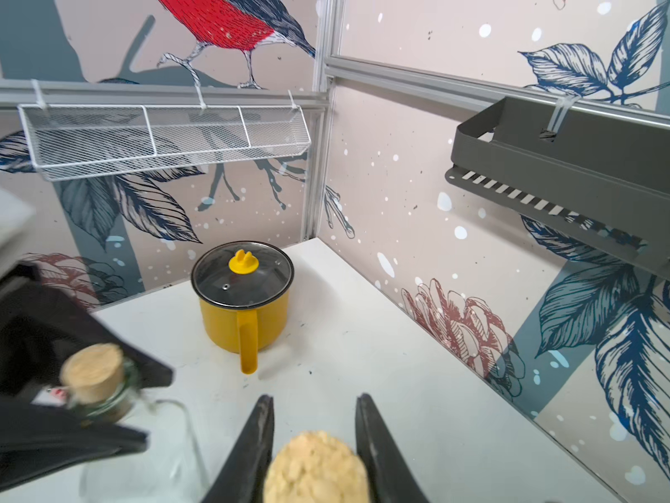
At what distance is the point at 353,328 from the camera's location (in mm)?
584

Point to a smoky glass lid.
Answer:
(263,279)

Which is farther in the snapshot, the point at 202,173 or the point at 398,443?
the point at 202,173

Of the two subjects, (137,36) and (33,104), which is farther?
(137,36)

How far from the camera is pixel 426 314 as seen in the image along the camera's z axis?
64.3 cm

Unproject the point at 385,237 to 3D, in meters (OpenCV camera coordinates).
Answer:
(0.115, -0.030, 0.678)

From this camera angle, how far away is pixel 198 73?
0.501m

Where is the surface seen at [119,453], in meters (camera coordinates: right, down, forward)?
(-0.107, 0.093, 0.132)

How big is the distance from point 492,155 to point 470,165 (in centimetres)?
2.7

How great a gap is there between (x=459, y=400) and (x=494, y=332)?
133mm

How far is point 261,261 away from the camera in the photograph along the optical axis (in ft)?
1.640

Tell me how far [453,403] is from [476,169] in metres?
0.366

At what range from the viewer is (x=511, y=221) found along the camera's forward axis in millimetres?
477

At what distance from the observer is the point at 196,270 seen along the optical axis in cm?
46.7

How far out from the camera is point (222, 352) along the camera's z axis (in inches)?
19.40

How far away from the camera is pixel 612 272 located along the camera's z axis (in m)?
0.404

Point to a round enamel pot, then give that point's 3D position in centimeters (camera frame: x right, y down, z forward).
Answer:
[220,324], at (-18.7, 10.9, 44.4)

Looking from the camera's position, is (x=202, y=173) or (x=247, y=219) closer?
(x=202, y=173)

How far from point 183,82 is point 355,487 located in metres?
0.612
